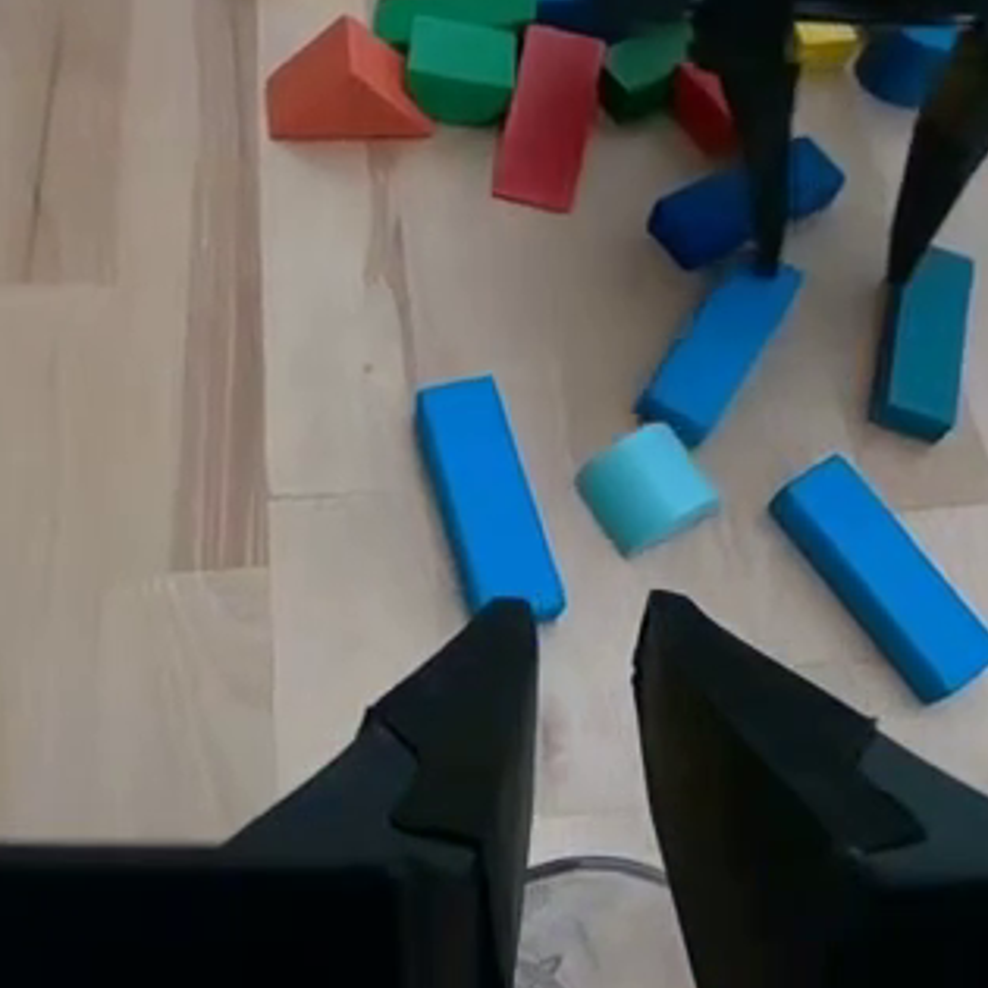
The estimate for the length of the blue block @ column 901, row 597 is 75 mm.
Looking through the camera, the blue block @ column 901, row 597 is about 297 mm away.
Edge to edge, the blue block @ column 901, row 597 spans 28 mm.
